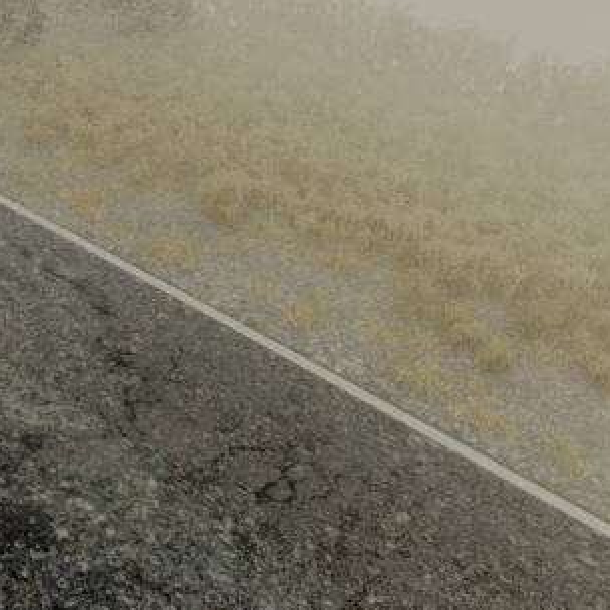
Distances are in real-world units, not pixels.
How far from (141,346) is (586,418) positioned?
5014mm

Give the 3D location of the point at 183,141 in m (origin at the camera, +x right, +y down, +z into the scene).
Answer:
(-2.26, -3.03, 11.42)

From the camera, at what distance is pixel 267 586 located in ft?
15.8

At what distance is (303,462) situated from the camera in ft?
19.4

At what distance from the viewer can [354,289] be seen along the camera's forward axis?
888 centimetres

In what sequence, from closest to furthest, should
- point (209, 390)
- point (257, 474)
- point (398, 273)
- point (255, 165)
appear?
point (257, 474), point (209, 390), point (398, 273), point (255, 165)

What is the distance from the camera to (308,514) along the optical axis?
17.8ft

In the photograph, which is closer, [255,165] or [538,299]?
[538,299]

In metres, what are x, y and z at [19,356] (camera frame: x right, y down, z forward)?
(-2.84, 0.49, 6.16)

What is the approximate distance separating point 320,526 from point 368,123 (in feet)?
36.5

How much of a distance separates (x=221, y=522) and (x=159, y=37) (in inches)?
633

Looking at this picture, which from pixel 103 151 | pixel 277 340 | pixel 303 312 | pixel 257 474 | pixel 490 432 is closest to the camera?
pixel 257 474

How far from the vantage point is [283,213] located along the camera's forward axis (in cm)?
1026

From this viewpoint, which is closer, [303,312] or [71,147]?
[303,312]

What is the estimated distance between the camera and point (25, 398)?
5.74 m

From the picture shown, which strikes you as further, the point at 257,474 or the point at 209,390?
the point at 209,390

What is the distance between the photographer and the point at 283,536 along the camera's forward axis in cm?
520

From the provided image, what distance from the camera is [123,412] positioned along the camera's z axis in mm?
5878

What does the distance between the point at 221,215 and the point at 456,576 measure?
19.9 feet

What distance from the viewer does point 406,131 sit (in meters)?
14.0

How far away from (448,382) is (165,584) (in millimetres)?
3946

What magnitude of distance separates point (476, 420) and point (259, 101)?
10094 millimetres

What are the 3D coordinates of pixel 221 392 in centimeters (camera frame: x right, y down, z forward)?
(-86, 84, 641)
